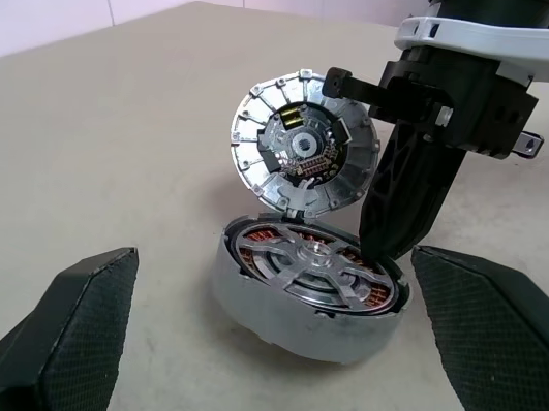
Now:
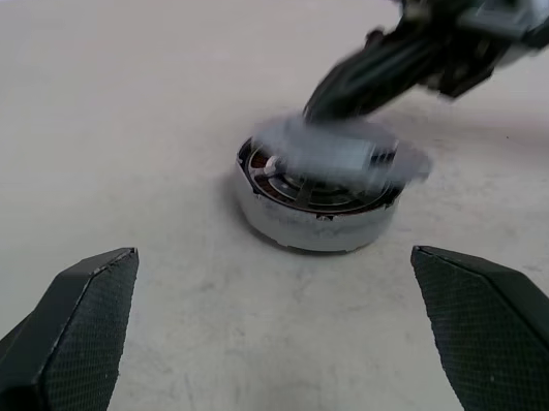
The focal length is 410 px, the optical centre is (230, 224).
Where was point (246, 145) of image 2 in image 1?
moved
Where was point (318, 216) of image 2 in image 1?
moved
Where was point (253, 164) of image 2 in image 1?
moved
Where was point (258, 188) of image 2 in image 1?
moved
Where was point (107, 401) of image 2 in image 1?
on the gripper
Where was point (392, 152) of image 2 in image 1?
moved
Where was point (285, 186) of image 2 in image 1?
moved
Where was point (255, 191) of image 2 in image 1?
moved
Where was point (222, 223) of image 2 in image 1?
hidden
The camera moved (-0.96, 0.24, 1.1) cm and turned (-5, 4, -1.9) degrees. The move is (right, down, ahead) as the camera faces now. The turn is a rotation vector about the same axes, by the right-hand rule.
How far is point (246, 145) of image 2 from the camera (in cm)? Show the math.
Match in image 1: it moved, so can't triangulate
Depth by eye ≈ 23.6 cm
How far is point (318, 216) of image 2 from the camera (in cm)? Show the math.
Match in image 1: it moved, so can't triangulate
Depth by eye ≈ 19.3 cm
